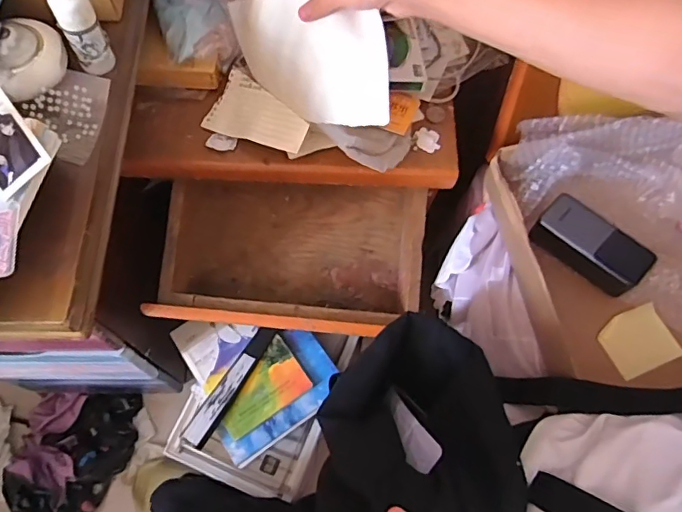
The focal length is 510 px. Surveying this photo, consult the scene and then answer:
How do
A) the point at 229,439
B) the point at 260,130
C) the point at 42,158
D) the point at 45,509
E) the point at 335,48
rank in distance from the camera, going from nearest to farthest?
1. the point at 42,158
2. the point at 335,48
3. the point at 260,130
4. the point at 229,439
5. the point at 45,509

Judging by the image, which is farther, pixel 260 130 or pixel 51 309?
pixel 260 130

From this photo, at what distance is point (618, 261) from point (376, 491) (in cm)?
39.9

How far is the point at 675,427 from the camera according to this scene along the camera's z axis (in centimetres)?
44.0

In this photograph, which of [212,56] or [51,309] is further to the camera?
[212,56]

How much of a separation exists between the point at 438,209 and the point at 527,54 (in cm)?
54.3

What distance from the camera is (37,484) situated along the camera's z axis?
0.92 m

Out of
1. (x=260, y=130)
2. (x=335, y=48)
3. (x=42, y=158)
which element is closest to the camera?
(x=42, y=158)

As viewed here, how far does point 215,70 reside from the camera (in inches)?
25.00

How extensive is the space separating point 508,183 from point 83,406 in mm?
910

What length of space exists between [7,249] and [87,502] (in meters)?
0.85

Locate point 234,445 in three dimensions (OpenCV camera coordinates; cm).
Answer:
(-16.4, 29.2, 76.3)

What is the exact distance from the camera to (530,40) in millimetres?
418

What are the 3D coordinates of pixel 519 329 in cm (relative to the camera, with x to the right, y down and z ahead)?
(22.1, 9.2, 63.8)

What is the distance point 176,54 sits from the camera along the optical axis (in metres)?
0.62

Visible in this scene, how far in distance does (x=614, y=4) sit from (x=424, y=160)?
0.29 metres

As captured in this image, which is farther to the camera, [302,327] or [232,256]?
[232,256]

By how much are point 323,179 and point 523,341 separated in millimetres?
319

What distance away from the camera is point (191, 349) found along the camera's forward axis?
0.82 metres

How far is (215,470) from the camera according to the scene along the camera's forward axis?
0.79m

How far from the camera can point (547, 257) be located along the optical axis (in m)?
0.67

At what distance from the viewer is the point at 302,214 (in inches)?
30.94

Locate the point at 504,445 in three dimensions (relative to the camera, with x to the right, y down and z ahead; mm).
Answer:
(157, 183, 491)
